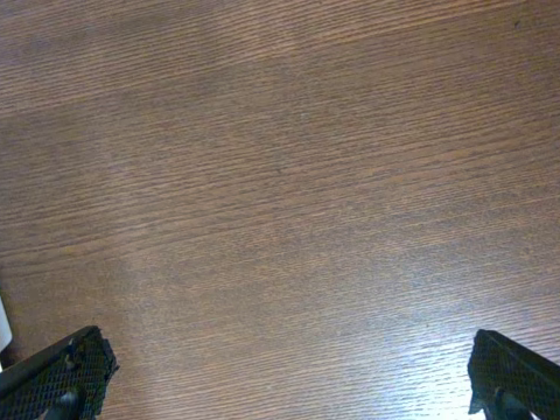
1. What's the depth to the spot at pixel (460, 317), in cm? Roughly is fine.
24 cm.
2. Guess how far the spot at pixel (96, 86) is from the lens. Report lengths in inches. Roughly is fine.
11 in.
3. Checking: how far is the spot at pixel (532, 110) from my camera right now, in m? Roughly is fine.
0.24 m.
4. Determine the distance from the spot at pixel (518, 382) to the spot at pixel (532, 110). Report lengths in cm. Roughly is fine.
23 cm.
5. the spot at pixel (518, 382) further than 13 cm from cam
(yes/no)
No.
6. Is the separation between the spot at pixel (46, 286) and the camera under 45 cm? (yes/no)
Yes.
